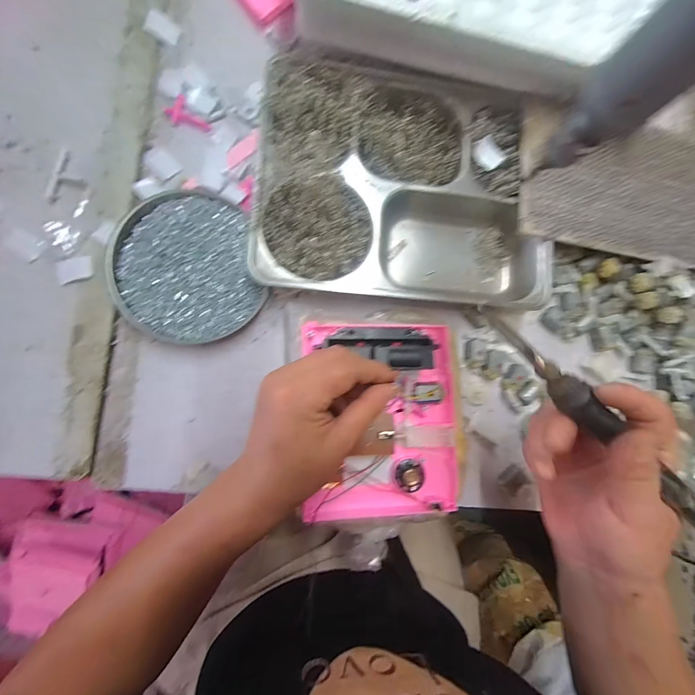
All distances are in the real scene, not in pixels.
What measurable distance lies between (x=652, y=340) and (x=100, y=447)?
1.818 feet

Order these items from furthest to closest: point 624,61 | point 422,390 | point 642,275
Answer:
point 642,275, point 422,390, point 624,61

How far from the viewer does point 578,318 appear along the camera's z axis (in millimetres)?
339

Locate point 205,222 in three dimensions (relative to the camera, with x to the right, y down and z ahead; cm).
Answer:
(-13.0, -11.4, 29.2)

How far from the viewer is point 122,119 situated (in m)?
0.302

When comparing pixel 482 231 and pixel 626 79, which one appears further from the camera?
pixel 482 231

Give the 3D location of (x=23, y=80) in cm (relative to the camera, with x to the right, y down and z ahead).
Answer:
(-29.5, -24.3, 29.1)

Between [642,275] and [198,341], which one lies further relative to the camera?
[642,275]

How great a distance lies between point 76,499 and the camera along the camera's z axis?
61.6 centimetres

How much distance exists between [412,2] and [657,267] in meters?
0.336

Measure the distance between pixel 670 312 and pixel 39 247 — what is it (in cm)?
60.6

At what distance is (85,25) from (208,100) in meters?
0.122

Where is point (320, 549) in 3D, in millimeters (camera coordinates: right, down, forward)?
(-30, 226, 358)

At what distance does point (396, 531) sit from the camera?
289mm

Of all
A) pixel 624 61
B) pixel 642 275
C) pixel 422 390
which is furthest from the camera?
pixel 642 275

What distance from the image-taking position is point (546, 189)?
30.0cm

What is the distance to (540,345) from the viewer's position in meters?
0.347

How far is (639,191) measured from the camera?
1.074 ft

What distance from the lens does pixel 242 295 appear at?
0.302m

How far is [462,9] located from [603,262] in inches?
10.38

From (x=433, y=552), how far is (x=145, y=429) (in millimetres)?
348

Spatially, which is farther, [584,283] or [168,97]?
[584,283]

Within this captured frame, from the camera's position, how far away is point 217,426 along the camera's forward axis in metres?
0.302
